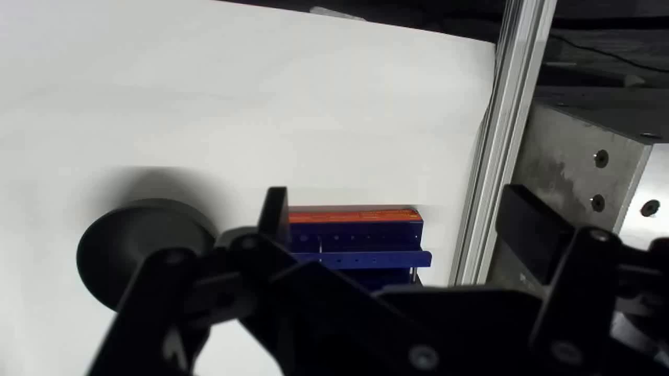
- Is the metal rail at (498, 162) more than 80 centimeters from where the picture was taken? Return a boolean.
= false
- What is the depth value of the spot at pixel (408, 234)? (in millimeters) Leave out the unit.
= 522
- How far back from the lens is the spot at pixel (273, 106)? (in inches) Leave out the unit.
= 18.8
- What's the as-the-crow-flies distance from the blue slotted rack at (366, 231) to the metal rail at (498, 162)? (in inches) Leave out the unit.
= 7.8
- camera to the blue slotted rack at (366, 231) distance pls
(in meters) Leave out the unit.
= 0.518
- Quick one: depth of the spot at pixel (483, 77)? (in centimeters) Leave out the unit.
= 47.3
